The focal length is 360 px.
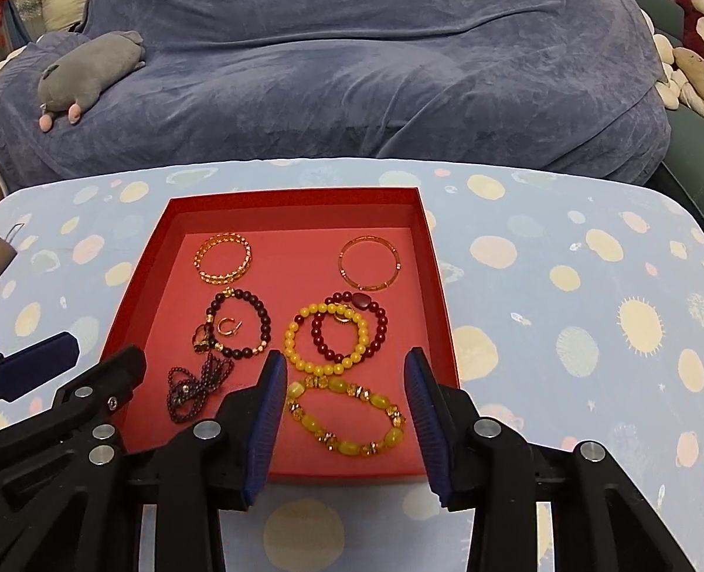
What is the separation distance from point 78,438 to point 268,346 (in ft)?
0.677

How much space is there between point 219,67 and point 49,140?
578 mm

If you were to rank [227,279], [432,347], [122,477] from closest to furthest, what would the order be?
[122,477]
[432,347]
[227,279]

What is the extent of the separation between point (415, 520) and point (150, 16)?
159.4 centimetres

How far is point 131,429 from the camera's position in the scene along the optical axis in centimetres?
22.3

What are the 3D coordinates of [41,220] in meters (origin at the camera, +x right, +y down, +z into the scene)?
(-0.463, -0.092, 0.389)

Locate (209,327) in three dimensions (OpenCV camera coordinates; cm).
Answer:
(-11.4, 3.4, 27.4)

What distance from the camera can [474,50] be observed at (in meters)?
0.872

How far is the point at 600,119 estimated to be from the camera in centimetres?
72.7

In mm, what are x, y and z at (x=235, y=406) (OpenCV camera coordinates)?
(-32, 34, 94)

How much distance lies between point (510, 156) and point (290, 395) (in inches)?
32.18

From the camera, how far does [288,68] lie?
2.539 ft

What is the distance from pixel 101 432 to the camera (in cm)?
7.4

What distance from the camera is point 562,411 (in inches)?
9.18

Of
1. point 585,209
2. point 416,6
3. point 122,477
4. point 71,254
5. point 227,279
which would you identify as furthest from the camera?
point 416,6

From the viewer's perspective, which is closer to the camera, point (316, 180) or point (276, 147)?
point (316, 180)

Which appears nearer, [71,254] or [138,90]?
[71,254]

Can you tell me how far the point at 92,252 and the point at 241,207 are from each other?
0.199m

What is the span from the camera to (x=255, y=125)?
2.518 ft

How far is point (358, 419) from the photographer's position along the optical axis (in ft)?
0.778

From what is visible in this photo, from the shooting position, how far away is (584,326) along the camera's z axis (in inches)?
10.94

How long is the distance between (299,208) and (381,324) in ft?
0.445
